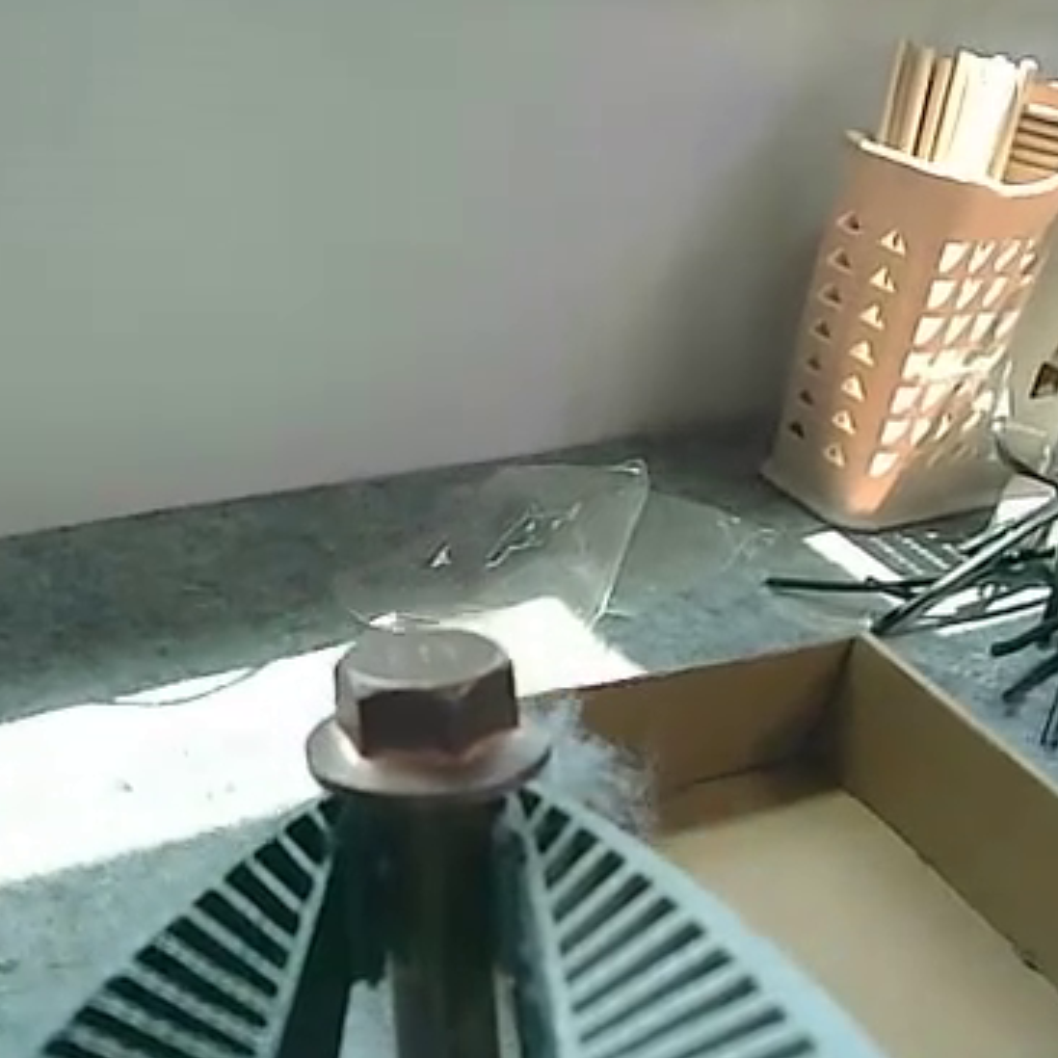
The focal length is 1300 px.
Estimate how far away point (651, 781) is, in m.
0.41
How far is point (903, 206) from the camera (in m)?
0.54
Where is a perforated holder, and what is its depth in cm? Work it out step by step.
Position in the image: (929, 258)
Edges: (872, 526), (956, 178)
Apparent span = √((956 - 872)² + (526 - 178)²) = 358 px
Actual span ≈ 15.3 cm
Distance = focal length × actual span / apparent span = 1300 × 15.3 / 358 = 55.6 cm
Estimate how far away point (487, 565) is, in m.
0.51
